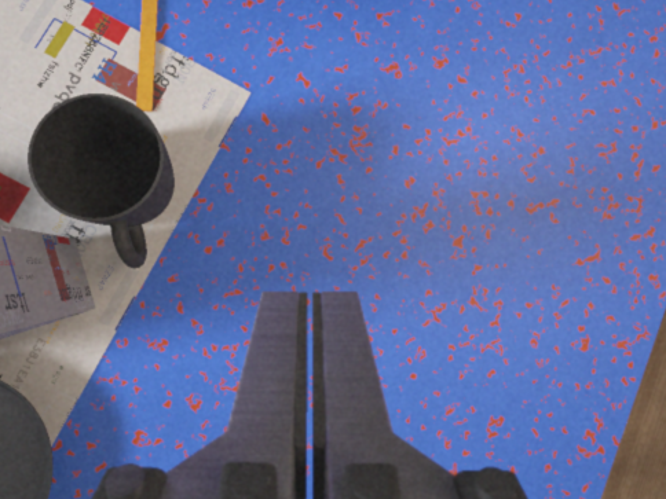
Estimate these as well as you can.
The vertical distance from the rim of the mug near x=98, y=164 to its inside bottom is 0.087 m.
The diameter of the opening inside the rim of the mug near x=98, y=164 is 0.072 m.
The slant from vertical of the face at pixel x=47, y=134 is 1°.
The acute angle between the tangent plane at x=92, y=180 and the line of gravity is 88°.
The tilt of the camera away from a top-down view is 10°.
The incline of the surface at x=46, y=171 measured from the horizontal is 88°.
